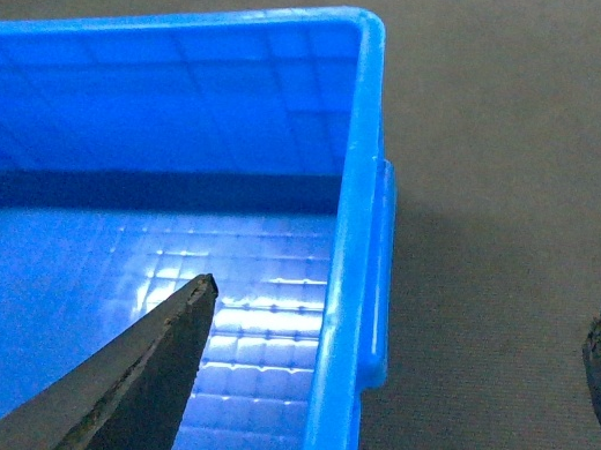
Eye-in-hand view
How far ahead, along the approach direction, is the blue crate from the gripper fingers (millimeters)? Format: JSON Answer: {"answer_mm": 247}
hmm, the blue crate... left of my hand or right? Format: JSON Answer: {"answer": "left"}
